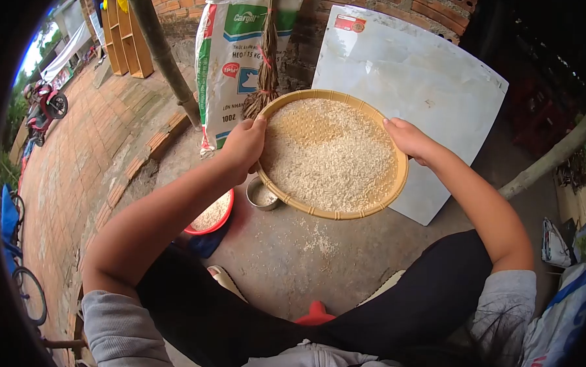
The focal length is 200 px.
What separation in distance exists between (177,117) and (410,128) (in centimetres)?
106.2

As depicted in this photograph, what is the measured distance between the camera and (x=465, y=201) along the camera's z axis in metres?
0.21

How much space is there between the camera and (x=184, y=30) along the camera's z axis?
3.114 ft

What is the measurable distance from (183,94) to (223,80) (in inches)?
7.35

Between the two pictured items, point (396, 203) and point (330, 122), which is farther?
point (396, 203)

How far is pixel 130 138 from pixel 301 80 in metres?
1.09

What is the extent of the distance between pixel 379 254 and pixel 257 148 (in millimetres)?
595

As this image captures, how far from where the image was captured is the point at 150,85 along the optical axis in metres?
1.16

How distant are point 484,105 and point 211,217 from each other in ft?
3.30

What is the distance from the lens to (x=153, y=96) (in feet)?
3.53

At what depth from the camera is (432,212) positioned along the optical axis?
615 mm

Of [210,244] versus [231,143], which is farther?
[210,244]

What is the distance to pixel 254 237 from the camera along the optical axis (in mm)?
697

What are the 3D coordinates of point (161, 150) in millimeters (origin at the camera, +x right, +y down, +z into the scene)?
(-669, -170, 854)

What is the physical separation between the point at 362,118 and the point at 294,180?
202 millimetres

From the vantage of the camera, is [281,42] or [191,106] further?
[191,106]

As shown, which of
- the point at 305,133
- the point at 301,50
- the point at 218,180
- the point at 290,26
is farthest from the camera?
the point at 301,50

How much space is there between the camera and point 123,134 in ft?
3.13

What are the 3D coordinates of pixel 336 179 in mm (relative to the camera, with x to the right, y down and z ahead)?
(65, -7, 292)

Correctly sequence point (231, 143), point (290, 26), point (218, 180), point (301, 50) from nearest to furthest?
point (218, 180) → point (231, 143) → point (290, 26) → point (301, 50)

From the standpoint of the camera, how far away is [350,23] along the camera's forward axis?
1.505 ft

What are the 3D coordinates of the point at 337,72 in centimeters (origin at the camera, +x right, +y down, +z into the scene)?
(13.7, -35.1, 55.7)

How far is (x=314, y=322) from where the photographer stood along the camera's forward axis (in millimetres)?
443
